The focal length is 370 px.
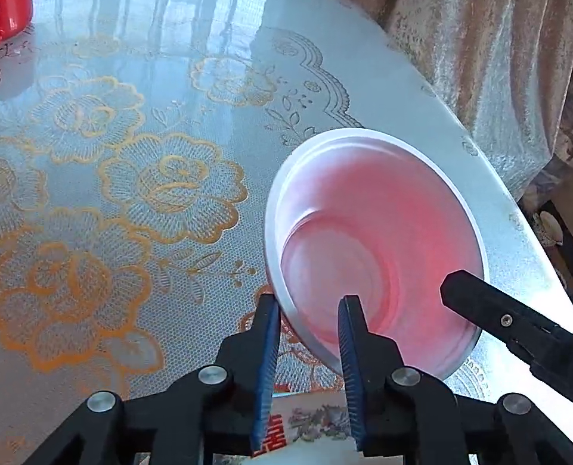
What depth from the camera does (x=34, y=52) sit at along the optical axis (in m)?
0.298

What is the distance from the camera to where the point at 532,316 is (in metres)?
0.118

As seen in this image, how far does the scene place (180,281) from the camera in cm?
23.1

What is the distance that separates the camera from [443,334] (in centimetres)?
15.1

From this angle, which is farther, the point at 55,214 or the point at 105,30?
the point at 105,30

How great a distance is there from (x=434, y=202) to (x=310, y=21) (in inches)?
18.10

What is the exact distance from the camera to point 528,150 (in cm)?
110.0

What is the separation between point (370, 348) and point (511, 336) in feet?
0.242

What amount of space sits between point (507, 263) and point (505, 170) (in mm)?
955

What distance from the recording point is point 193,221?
0.846 feet

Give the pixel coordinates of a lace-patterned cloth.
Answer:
(84, 174)

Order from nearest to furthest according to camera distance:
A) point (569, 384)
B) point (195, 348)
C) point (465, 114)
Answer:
point (569, 384)
point (195, 348)
point (465, 114)

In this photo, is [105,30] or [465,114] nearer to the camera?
[105,30]

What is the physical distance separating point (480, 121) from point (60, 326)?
104.0 cm

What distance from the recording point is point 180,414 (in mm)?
68

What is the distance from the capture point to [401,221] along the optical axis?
0.619 ft

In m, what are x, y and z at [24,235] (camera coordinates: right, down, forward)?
(-0.182, 0.005, 0.206)

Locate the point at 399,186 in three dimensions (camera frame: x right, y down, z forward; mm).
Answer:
(59, -24, 184)
